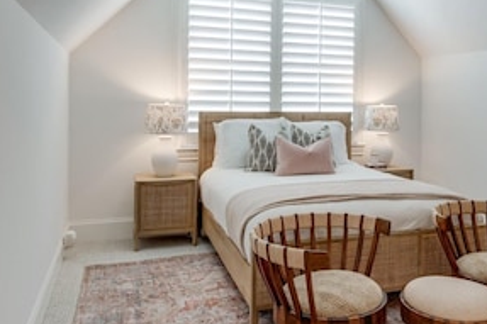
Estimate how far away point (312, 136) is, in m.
4.496
